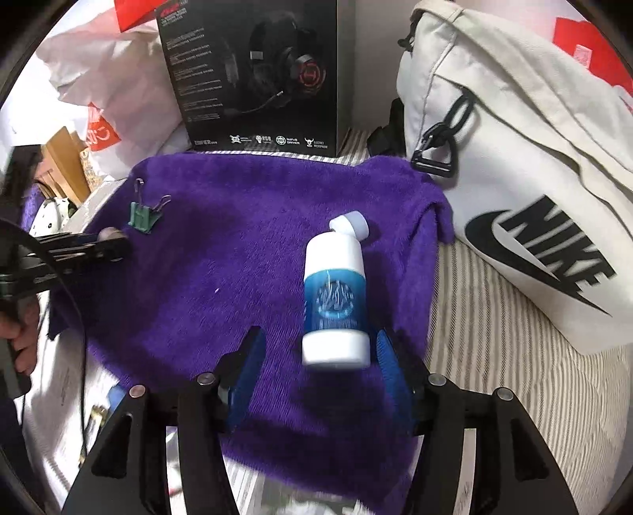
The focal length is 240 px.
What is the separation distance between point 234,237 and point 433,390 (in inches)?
6.91

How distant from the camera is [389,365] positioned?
96 millimetres

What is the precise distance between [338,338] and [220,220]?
153mm

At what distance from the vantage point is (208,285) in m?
0.166

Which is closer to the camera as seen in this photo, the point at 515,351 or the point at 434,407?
the point at 434,407

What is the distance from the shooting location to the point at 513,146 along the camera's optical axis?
0.098 metres

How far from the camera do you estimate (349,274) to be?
0.418 ft

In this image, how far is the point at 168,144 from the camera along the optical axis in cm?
26.1

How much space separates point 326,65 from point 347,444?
11.26 inches

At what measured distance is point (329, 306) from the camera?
118 millimetres

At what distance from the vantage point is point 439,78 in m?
0.106

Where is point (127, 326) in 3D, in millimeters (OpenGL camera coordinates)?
(-157, -44, -146)

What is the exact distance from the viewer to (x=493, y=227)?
13.7 cm

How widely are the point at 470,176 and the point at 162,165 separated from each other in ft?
0.999

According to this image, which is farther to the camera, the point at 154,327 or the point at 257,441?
the point at 154,327

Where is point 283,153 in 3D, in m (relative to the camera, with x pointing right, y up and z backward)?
(-0.046, 0.138, -0.261)

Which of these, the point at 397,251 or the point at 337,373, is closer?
the point at 337,373

